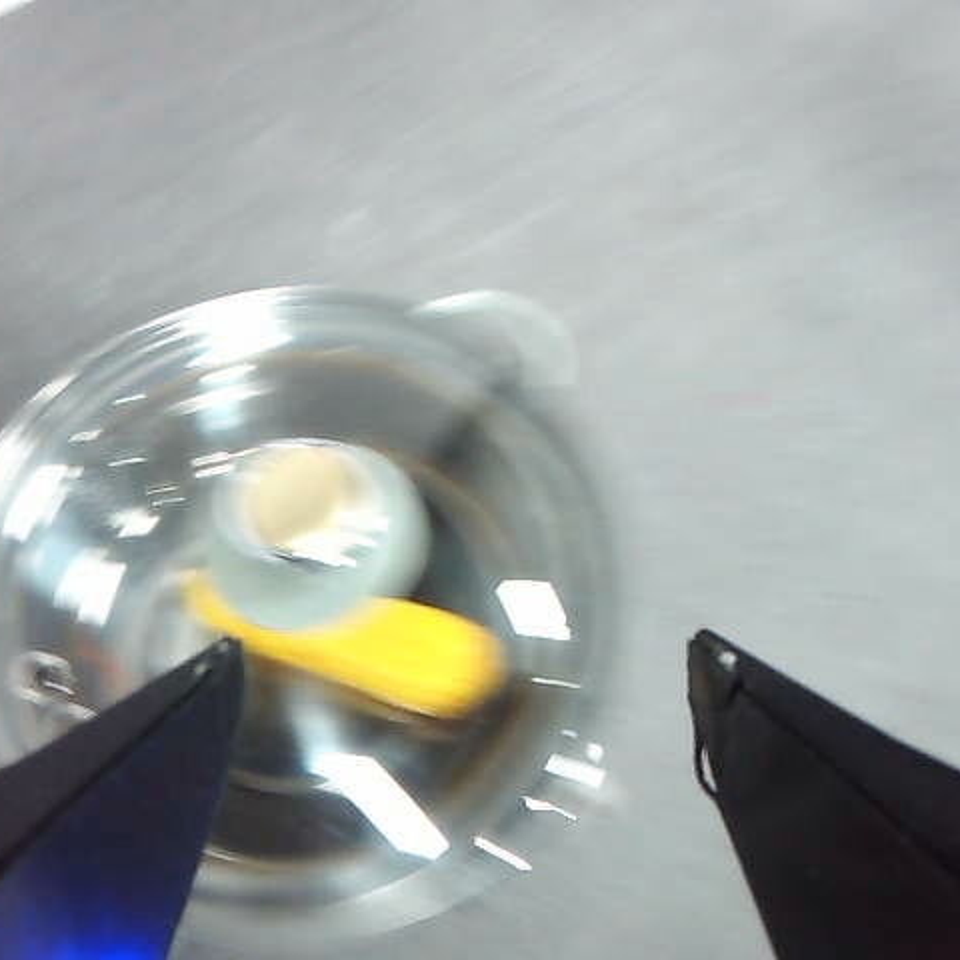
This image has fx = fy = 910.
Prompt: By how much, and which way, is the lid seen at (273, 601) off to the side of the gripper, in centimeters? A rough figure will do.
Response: left: 6 centimeters

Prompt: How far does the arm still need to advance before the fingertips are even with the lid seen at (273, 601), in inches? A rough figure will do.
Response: 6 inches

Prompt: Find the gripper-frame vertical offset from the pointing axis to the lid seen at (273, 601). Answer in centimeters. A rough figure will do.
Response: down: 7 centimeters

